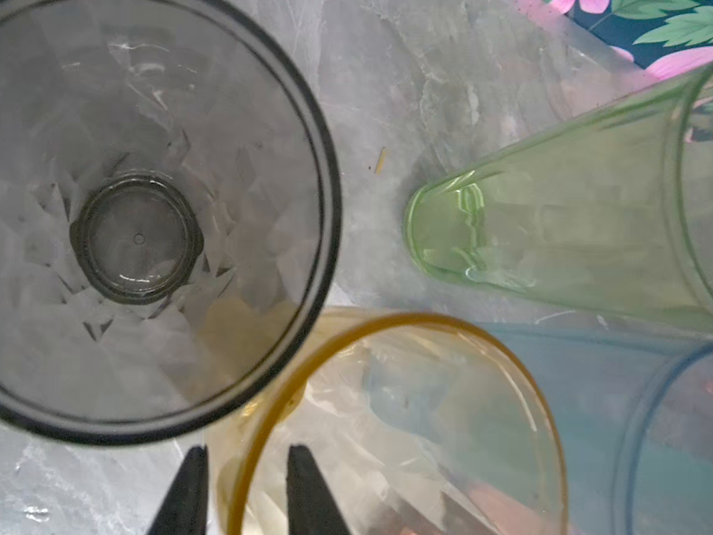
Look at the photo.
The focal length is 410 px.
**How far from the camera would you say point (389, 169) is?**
26.3 cm

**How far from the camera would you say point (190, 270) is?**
20.1 cm

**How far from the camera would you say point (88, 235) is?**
17.6 cm

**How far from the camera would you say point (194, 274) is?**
20.3 cm

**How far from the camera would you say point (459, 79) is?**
28.9 cm

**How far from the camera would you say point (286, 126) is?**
8.9 cm

